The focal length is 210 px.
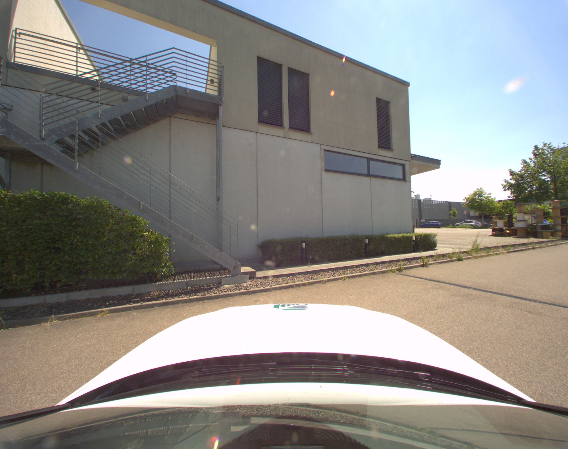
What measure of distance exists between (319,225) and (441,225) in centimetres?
4560

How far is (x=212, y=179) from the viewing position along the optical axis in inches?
288

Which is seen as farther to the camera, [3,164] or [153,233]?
[3,164]

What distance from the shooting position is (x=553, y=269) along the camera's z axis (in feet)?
21.1

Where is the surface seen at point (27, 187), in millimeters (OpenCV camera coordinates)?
(-6608, -882, 5387)

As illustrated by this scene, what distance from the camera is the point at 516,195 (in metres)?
26.8

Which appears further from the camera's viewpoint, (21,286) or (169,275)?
(169,275)

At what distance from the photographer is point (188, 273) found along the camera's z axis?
5.43 meters

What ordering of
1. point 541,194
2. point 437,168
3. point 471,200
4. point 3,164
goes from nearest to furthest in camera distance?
1. point 3,164
2. point 437,168
3. point 541,194
4. point 471,200

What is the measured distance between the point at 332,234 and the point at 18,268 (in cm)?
880

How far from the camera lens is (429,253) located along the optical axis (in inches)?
351

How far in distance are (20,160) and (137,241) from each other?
4097mm

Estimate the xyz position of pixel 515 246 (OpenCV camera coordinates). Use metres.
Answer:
(12.50, 1.26, 11.67)

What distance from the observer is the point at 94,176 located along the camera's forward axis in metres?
4.19

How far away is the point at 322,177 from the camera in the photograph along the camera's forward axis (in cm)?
931

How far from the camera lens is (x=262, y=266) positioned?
685cm

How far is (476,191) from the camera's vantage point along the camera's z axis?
36.2m

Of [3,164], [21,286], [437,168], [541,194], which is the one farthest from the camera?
[541,194]

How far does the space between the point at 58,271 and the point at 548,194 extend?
38761mm

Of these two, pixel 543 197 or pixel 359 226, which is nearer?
pixel 359 226

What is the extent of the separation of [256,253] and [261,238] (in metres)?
0.59

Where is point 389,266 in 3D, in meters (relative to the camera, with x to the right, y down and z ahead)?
(3.33, 1.41, 6.99)

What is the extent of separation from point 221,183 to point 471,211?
44.7 meters
